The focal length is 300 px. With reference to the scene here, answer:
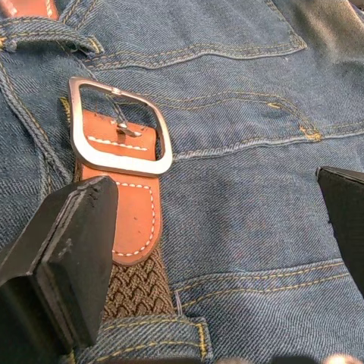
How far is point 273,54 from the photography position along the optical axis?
0.705ft

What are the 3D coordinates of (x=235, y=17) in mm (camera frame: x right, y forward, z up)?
(40, 218, 121)

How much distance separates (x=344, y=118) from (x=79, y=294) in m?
0.201

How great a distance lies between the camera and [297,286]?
0.130m

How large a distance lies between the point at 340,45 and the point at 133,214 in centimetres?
24.0

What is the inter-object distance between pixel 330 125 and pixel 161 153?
0.412 feet

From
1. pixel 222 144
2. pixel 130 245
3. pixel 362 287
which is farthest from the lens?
pixel 222 144

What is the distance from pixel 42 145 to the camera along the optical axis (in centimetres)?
11.3

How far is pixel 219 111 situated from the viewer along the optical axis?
0.163 metres

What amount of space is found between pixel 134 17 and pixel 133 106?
0.229 ft

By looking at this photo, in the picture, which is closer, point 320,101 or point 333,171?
point 333,171

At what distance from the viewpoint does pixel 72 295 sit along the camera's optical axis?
0.062 meters

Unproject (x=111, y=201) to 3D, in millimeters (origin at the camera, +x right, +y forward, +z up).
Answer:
(-22, 93, -6)

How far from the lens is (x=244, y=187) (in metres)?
0.143

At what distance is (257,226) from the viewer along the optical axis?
135mm

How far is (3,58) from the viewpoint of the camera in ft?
0.418

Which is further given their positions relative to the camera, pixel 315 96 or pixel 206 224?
pixel 315 96
